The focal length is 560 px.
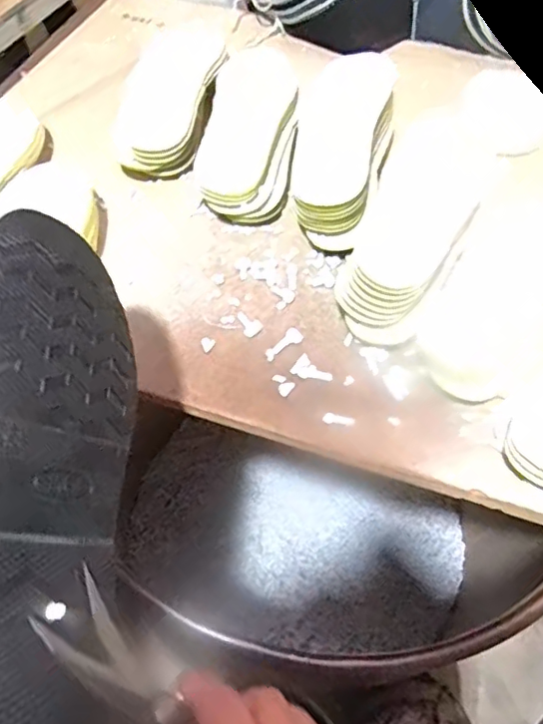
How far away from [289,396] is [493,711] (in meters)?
0.754

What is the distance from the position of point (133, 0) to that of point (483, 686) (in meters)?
1.160

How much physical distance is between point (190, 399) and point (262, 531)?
0.415m

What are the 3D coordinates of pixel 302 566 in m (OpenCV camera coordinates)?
(0.044, 0.285, 0.781)

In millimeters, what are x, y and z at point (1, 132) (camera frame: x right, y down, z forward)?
(-271, -231, 564)

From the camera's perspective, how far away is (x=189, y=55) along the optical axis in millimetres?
616

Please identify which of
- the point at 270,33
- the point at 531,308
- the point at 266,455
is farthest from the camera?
the point at 266,455

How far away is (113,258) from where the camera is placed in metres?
0.528

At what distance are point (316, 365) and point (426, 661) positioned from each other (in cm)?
22.6

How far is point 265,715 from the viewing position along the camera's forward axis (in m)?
0.268

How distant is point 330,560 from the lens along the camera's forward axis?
0.813 metres

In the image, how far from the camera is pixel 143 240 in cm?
54.2

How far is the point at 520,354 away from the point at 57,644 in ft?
1.305

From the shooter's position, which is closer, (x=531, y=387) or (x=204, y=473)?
(x=531, y=387)

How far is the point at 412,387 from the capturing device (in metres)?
0.456

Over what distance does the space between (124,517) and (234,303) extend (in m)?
0.491

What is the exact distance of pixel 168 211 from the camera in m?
0.563

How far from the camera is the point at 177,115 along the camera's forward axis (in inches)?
22.72

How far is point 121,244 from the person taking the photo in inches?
21.36

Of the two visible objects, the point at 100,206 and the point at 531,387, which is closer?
the point at 531,387

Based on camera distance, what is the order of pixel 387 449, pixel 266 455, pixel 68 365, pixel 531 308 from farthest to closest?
pixel 266 455 > pixel 531 308 > pixel 387 449 > pixel 68 365

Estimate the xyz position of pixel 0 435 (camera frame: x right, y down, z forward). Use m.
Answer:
(-0.124, 0.034, 0.258)

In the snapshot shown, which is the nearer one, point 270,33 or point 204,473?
point 270,33
